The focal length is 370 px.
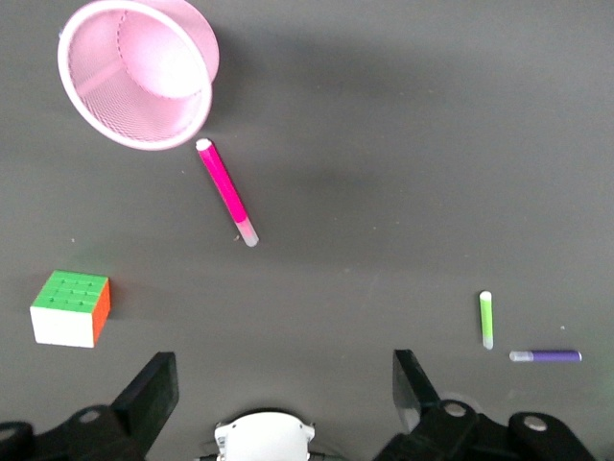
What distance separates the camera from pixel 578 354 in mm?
648

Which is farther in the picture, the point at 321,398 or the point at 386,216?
the point at 321,398

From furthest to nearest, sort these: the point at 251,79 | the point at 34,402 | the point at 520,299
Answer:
1. the point at 34,402
2. the point at 520,299
3. the point at 251,79

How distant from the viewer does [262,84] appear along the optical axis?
335mm

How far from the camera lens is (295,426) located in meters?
0.678

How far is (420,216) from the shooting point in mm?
439

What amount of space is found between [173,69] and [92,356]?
17.45 inches

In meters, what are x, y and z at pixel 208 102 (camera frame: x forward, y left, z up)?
(0.246, 0.067, 0.088)

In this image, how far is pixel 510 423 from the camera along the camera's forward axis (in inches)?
3.92

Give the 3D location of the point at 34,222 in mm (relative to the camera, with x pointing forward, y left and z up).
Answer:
(399, 298, 13)

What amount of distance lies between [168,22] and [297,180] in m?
0.206

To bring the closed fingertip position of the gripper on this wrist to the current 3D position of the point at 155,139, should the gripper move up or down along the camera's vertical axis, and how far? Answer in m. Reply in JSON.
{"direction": "up", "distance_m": 0.129}

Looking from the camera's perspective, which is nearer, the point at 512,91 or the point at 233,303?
the point at 512,91

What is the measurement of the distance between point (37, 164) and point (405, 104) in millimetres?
363

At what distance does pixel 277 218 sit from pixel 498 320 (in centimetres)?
39.3

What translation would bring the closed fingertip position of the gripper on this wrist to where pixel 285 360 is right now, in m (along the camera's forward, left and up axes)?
(0.425, 0.029, -0.138)

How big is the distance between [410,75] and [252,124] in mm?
153

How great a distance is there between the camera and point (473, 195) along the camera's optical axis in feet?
1.403

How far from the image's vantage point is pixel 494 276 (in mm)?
513

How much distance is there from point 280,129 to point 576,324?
1.893ft

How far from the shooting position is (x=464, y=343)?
1.975 ft

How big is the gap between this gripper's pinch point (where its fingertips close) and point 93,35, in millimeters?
245

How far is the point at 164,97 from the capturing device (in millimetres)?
327

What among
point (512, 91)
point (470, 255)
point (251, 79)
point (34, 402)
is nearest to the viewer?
point (251, 79)

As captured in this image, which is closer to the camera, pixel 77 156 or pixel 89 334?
pixel 77 156

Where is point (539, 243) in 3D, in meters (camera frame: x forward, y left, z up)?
(0.483, -0.301, -0.012)

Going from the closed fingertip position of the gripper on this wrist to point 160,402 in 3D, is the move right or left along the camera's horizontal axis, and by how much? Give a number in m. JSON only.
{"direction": "left", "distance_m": 0.044}
